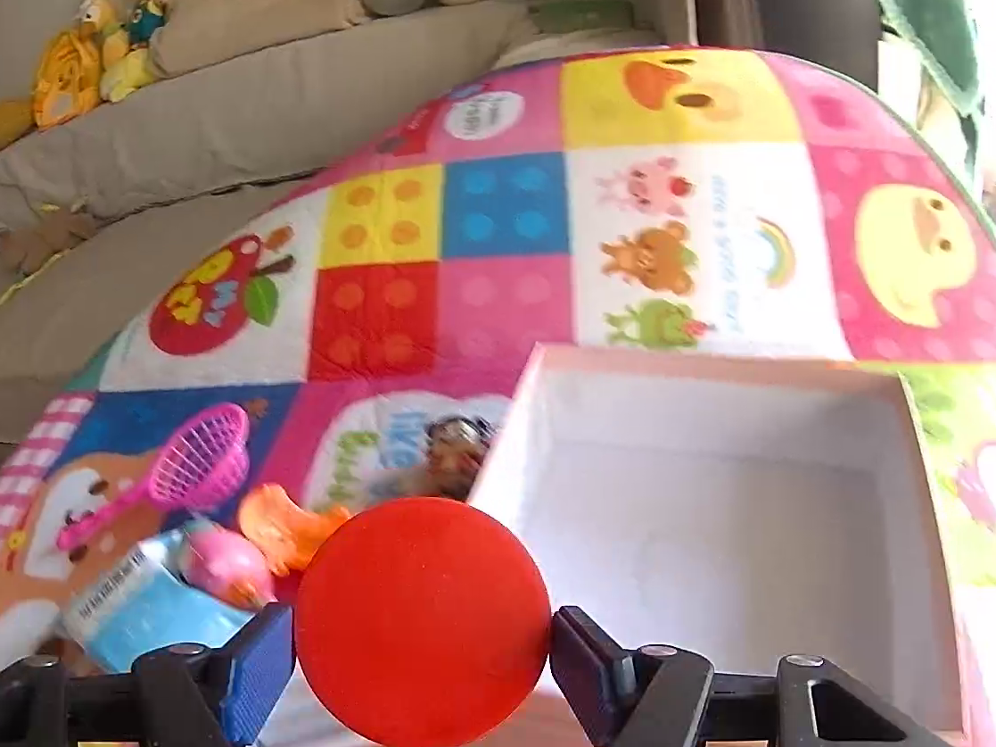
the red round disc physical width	0.05 m
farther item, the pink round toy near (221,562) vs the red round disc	The pink round toy
